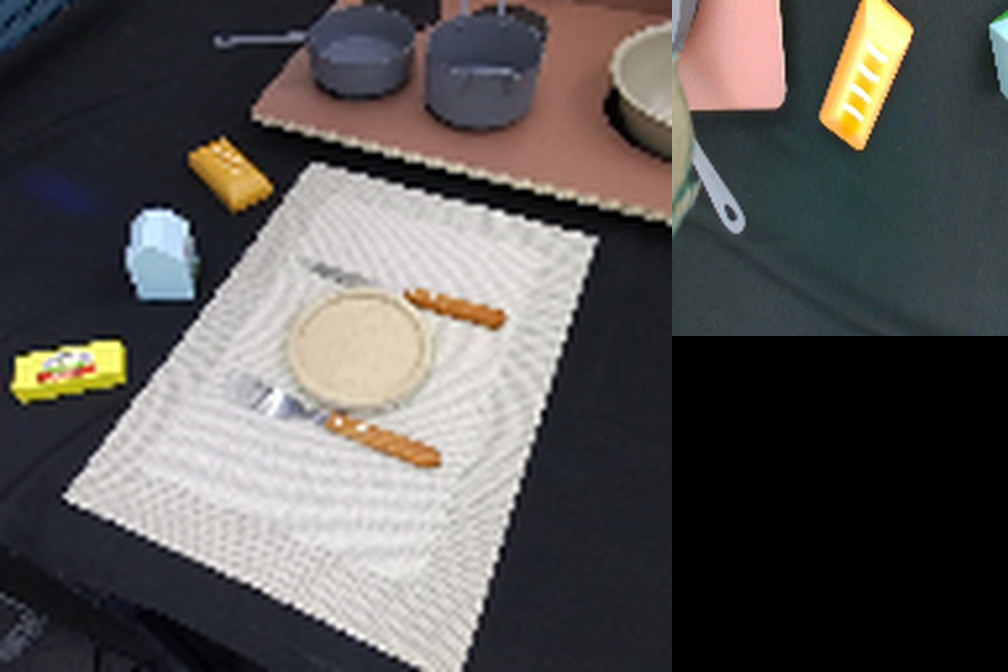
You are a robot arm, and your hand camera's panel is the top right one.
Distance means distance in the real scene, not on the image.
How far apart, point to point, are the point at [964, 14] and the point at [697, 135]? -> ~26.0 centimetres
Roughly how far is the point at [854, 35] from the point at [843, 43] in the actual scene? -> ~2.0 centimetres
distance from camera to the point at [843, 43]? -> ~28.9 centimetres
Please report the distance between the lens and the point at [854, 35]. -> ~27.1 centimetres
